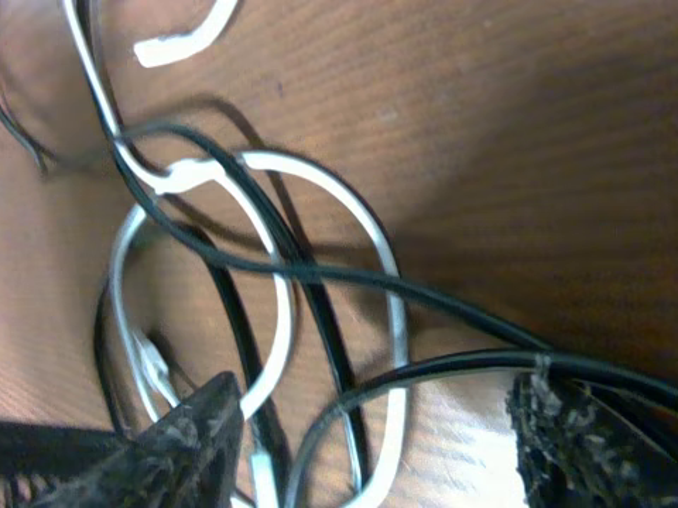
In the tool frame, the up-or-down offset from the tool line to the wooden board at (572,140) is 0.055 meters up.
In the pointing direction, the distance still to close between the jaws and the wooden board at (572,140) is 0.016 meters.
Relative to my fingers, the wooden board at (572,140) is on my right.
